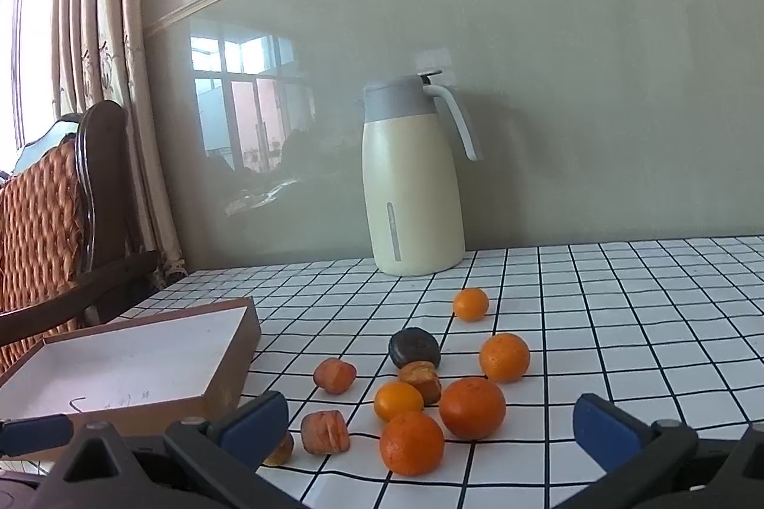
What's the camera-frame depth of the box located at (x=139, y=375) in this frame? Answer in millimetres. 405 millimeters.
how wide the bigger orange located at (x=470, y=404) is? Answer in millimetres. 42 millimeters.
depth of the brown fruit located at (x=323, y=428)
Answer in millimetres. 268 millimeters.
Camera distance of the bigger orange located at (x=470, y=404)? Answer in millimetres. 265 millimeters.
